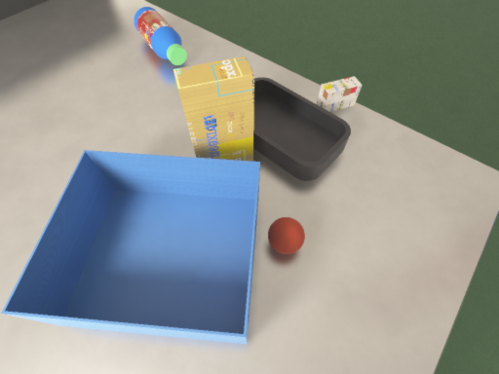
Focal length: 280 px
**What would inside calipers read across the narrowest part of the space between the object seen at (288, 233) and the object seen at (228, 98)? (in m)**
0.102

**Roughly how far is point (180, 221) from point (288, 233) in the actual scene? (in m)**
0.131

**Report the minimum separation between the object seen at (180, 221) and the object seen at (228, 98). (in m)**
0.033

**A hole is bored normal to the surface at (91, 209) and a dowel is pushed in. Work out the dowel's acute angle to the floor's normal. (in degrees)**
90

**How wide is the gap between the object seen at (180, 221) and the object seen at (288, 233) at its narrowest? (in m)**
0.013

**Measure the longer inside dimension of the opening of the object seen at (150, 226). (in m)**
0.181

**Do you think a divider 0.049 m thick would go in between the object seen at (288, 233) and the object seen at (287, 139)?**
Yes.

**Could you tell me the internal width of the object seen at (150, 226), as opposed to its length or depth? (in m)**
0.155

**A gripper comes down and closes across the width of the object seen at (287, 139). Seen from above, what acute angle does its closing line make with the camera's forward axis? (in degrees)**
42

